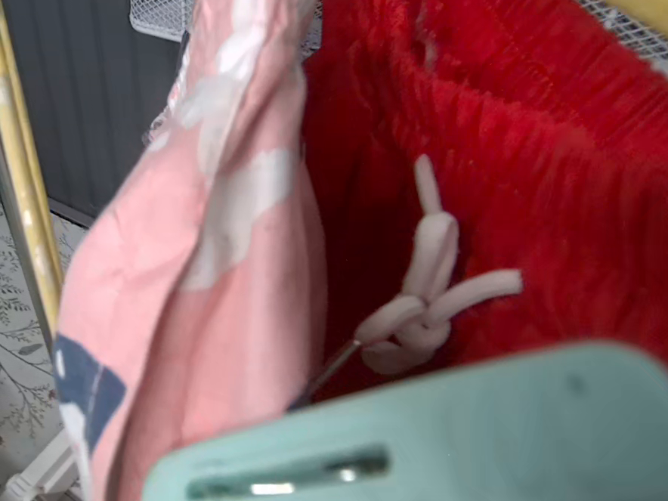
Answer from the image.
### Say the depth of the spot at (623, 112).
Roughly 13.3 centimetres.

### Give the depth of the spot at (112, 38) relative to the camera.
It's roughly 57.1 centimetres from the lens.

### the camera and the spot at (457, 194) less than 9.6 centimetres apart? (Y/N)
N.

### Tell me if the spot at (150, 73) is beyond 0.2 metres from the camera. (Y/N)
Y.

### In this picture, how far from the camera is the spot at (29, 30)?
It's about 61.3 centimetres away.

